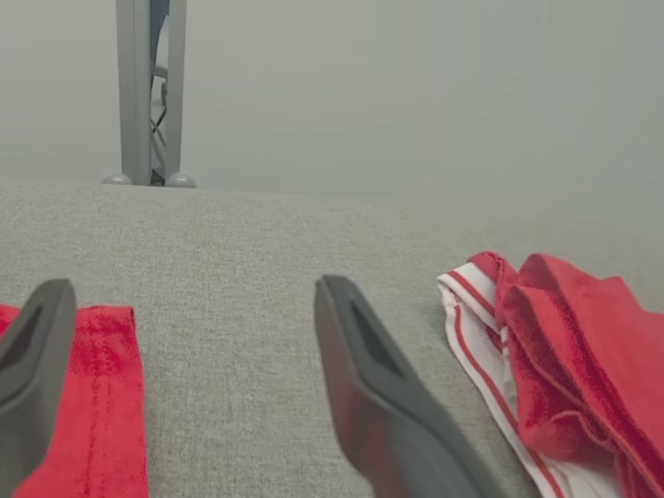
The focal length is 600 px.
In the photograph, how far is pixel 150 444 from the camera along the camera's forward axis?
20.0cm

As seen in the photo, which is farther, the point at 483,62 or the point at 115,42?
the point at 483,62

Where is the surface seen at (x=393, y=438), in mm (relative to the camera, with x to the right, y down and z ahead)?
(7, 23, 77)

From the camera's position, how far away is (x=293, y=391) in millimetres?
239

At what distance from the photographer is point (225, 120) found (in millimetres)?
674

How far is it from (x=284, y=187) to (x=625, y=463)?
0.564 meters

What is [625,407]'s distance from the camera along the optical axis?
0.207 meters

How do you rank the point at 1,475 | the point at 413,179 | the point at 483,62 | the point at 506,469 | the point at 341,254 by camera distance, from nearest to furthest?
the point at 1,475 < the point at 506,469 < the point at 341,254 < the point at 483,62 < the point at 413,179

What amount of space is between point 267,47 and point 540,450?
521 mm

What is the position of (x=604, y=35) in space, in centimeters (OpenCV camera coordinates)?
(27.4, -22.0, 69.2)

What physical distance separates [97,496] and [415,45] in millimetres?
592

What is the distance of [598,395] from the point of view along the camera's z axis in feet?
0.703

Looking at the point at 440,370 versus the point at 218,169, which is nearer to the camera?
the point at 440,370

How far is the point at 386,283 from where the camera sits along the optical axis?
0.324m

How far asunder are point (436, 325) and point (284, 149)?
44.2 centimetres

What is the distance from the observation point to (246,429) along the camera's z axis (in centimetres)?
21.6

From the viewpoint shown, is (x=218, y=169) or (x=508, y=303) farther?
(x=218, y=169)

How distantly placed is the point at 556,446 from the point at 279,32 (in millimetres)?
522

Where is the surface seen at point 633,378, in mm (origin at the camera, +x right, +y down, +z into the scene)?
(97, 43, 226)

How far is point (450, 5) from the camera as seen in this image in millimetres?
649

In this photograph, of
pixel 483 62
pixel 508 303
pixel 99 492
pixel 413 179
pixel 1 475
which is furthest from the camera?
pixel 413 179

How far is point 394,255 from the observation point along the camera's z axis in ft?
1.164

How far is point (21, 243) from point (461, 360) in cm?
22.3
